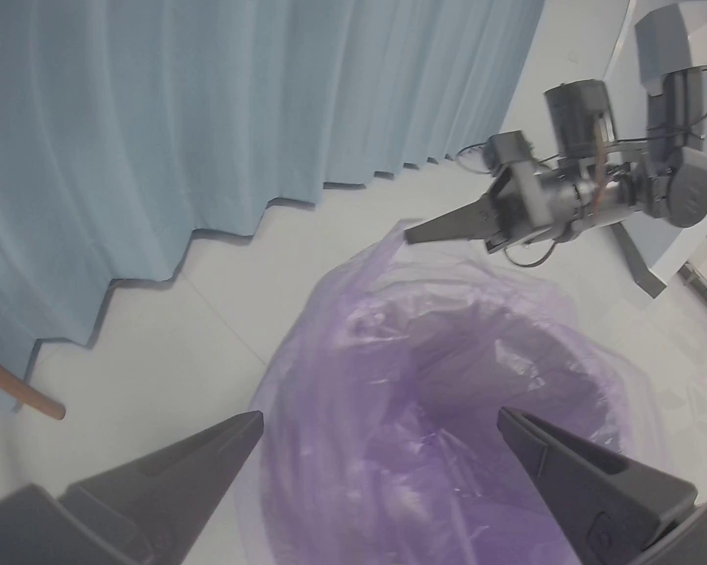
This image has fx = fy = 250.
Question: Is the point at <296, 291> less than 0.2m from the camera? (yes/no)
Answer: no

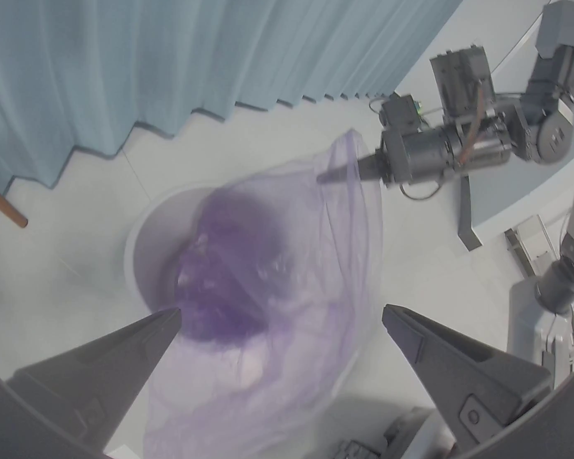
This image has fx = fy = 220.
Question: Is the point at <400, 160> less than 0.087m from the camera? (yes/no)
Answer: no

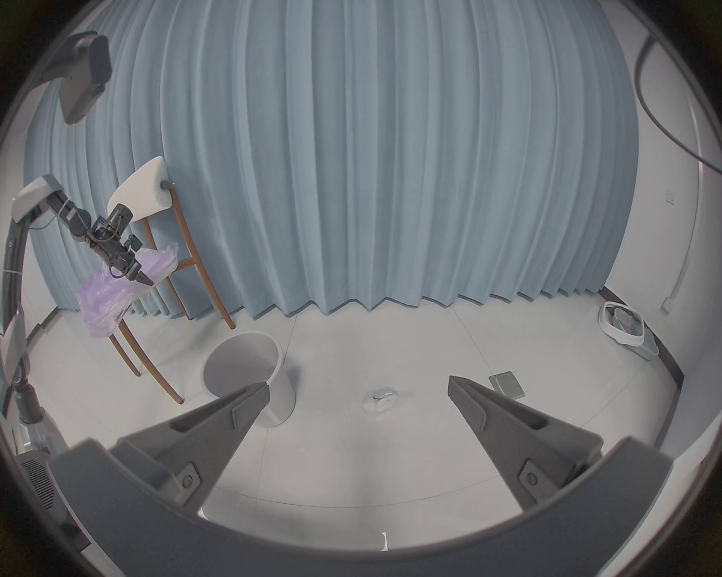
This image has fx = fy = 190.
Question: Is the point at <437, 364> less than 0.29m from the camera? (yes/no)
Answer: no

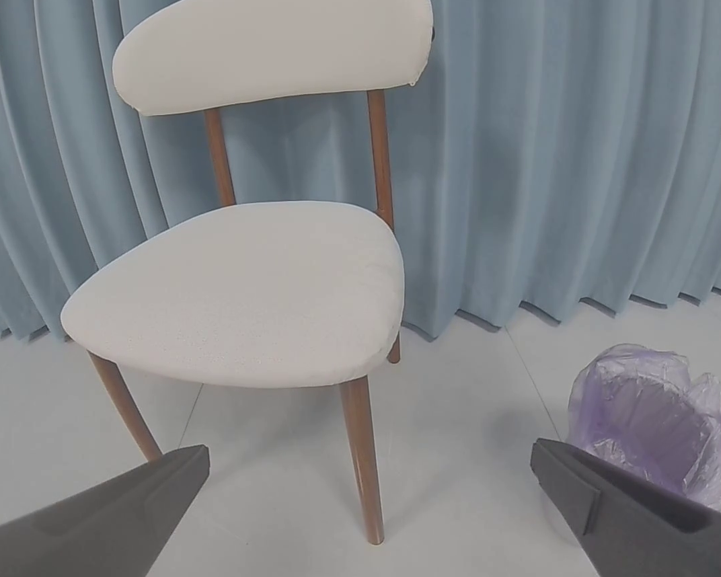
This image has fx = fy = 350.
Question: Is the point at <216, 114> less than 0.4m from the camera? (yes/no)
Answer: no

